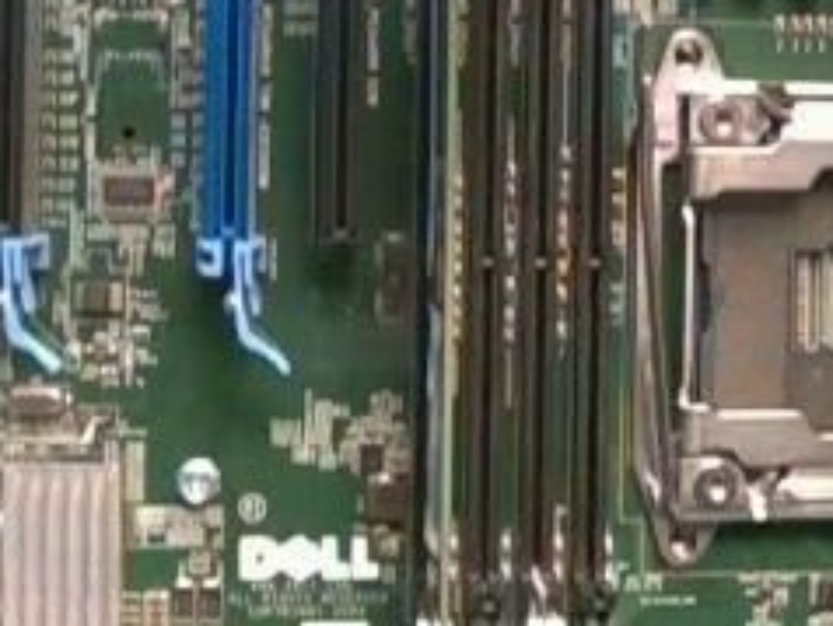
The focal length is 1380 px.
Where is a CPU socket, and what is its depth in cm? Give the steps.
Position in the image: (817, 295)
Edge pixels: (820, 84), (825, 517)
Apparent span = sqrt((825 - 820)^2 + (517 - 84)^2) = 433 px
Physical span ≈ 8.4 cm
Distance = focal length * physical span / apparent span = 1380 * 8.4 / 433 = 26.8 cm
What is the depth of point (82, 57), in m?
0.26
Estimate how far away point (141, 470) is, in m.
0.26
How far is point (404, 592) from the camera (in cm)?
26.5
